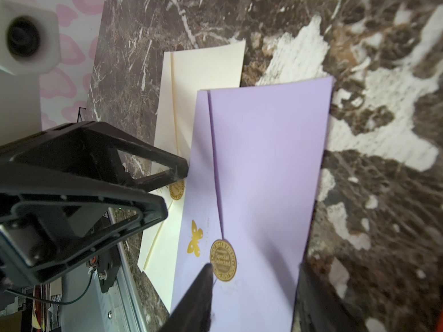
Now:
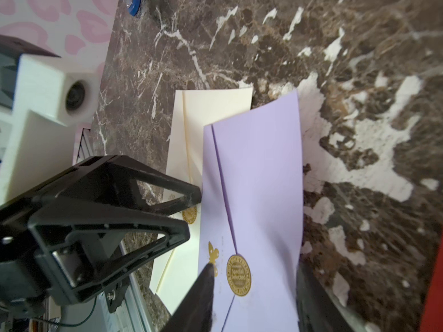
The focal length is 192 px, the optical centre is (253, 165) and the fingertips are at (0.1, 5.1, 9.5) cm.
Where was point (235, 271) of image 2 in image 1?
[219, 255]
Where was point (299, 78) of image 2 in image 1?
[298, 26]
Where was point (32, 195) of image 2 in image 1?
out of view
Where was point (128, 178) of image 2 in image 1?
[106, 147]
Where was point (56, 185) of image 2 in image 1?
[15, 148]
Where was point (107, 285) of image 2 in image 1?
[73, 265]
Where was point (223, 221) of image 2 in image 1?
[211, 200]
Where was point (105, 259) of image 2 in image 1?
[72, 237]
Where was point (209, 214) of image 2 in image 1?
[197, 190]
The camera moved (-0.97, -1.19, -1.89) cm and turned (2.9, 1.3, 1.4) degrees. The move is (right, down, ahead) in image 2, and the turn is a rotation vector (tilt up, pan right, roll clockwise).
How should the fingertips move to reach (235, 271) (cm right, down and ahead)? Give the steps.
Same point in image 1: (219, 255)
Lens distortion: small
With the camera's turn undone = (219, 255) rotated by (-2.9, -1.3, -1.4) degrees = (216, 268)
Disparity in x = 216 − 235 = -19 px
Pixels from centre = 216 − 253 = -37 px
Depth = (focal length × move right − pixels from centre × move ahead) / disparity = (192 × (-0.97) − (-37) × (-1.89)) / (-19) = (-186.24 − 69.93) / (-19) = -256.17 / (-19) = 13.5 cm
Right of the camera ≈ -1.3 cm
Down from the camera ≈ 6.9 cm
Offset = (right, down, depth) − fingertips = (-1.3, 6.9, 13.5) − (0.1, 5.1, 9.5) = (-1.4, 1.8, 4.0) cm
Is that point where the fingertips would close? no
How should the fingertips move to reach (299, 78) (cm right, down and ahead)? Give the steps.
Same point in image 1: (298, 26)
Lens distortion: small
With the camera's turn undone = (298, 26) rotated by (-2.9, -1.3, -1.4) degrees = (289, 40)
Disparity in y = 40 − 78 = -38 px
Pixels from centre = 40 − 165 = -125 px
Depth = (focal length × move down − pixels from centre × move ahead) / disparity = (192 × (-1.19) − (-125) × (-1.89)) / (-38) = (-228.48 − 236.25) / (-38) = -464.73 / (-38) = 12.2 cm
Right of the camera ≈ 2.9 cm
Down from the camera ≈ -5.2 cm
Offset = (right, down, depth) − fingertips = (2.9, -5.2, 12.2) − (0.1, 5.1, 9.5) = (2.8, -10.3, 2.7) cm
Is that point where the fingertips would close? no
